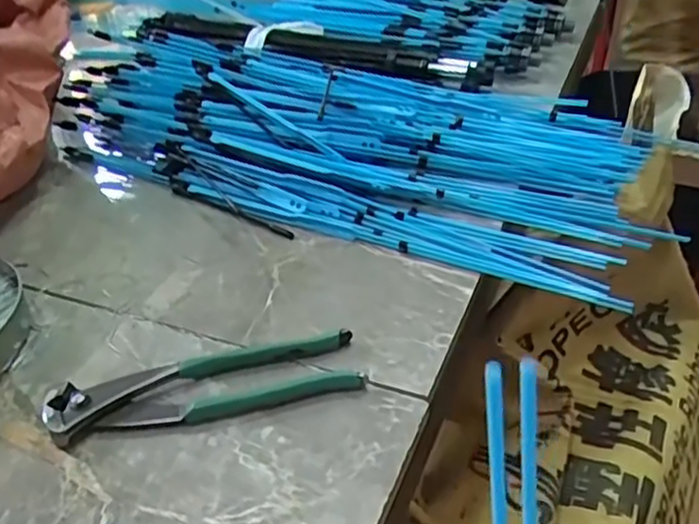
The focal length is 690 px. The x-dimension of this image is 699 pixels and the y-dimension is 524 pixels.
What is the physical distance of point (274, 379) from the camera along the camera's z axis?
14.61 inches

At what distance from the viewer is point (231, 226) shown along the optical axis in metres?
0.498

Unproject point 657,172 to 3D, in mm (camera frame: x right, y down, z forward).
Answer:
(257, -74, 578)

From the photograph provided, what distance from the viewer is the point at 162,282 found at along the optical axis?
1.466 feet

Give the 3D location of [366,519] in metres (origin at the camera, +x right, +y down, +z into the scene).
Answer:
(0.007, 0.114, 0.306)

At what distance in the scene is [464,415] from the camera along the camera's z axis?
0.673m

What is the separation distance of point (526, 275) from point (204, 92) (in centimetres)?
30.9

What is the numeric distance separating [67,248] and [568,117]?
412 mm

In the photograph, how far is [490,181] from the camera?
0.522 m

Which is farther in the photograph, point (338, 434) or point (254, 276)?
point (254, 276)

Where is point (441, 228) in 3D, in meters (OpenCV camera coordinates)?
(0.063, -0.023, 0.477)

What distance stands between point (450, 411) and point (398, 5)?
0.423 meters

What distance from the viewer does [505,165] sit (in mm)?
529

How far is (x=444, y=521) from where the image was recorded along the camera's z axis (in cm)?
56.5

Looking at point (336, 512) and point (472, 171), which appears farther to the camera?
point (472, 171)

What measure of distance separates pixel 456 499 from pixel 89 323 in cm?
33.6

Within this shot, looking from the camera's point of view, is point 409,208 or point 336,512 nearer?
point 336,512

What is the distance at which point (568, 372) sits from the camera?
0.722 meters

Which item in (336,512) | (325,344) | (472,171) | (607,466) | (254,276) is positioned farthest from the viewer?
(607,466)

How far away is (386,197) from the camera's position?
0.501 m

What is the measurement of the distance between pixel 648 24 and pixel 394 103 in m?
0.898

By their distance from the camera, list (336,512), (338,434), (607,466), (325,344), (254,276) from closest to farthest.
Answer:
(336,512)
(338,434)
(325,344)
(254,276)
(607,466)

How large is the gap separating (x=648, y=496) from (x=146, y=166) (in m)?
0.513
